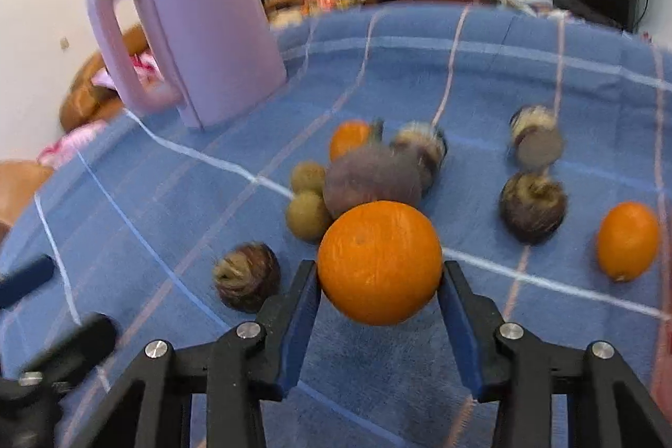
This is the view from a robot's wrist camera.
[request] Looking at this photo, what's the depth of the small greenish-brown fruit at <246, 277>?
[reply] I'd say 14.3 centimetres.
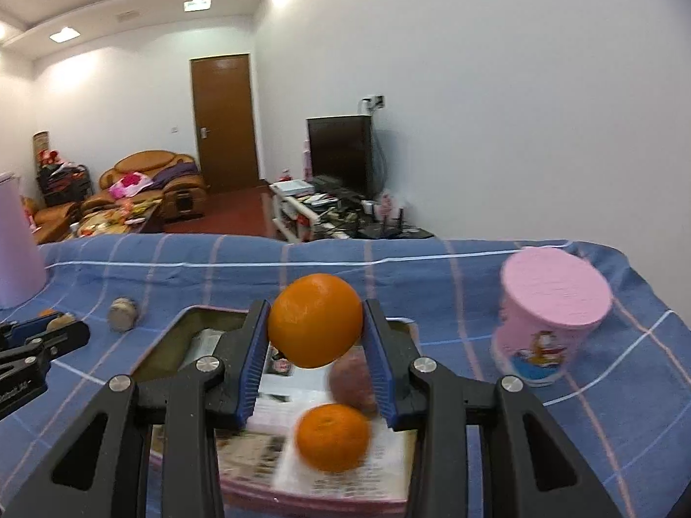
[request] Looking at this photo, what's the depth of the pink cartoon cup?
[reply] I'd say 16.2 centimetres.
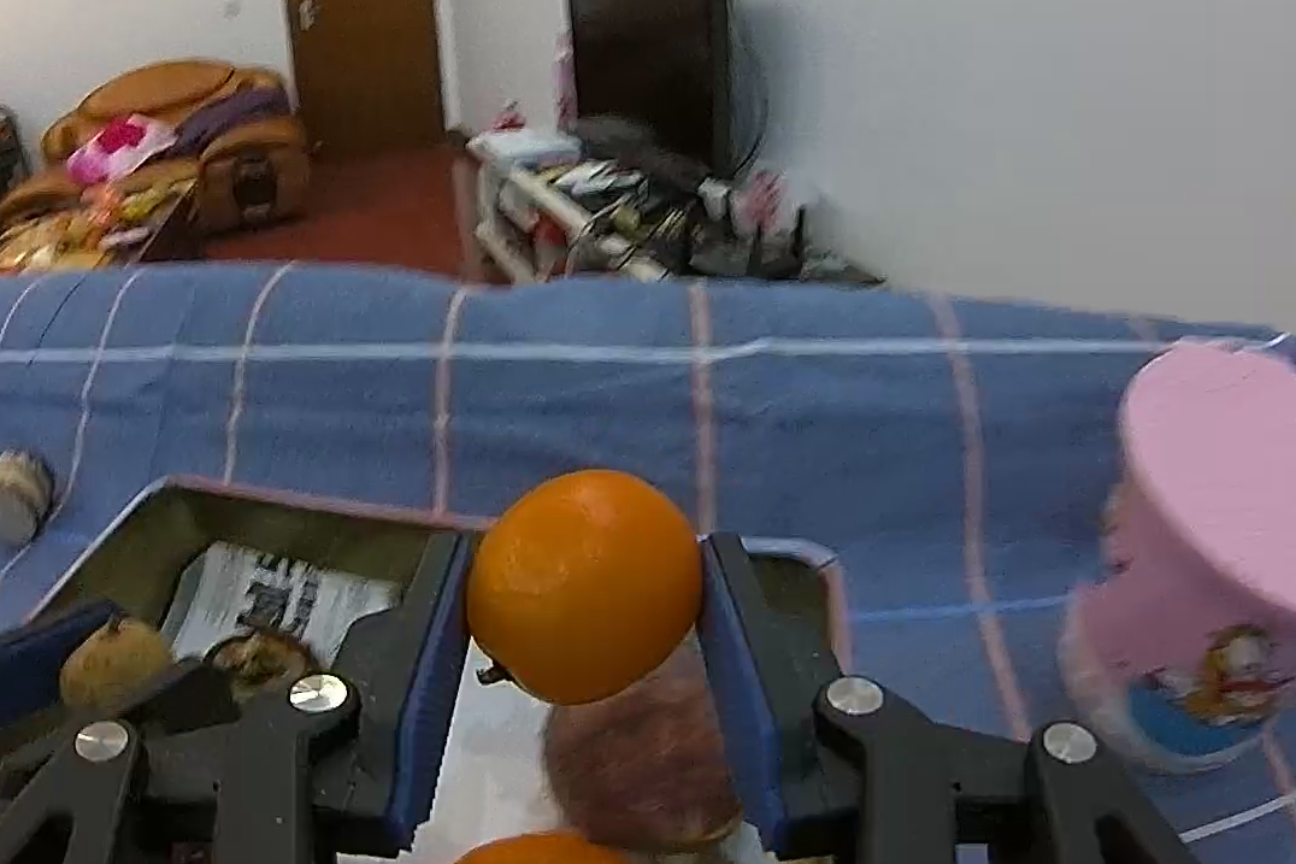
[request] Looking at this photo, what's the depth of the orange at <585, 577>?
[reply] I'd say 10.6 centimetres.
